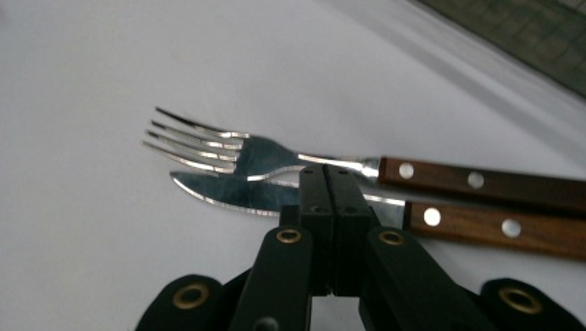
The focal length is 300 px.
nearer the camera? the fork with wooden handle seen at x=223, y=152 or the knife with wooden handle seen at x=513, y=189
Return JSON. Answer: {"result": "knife with wooden handle"}
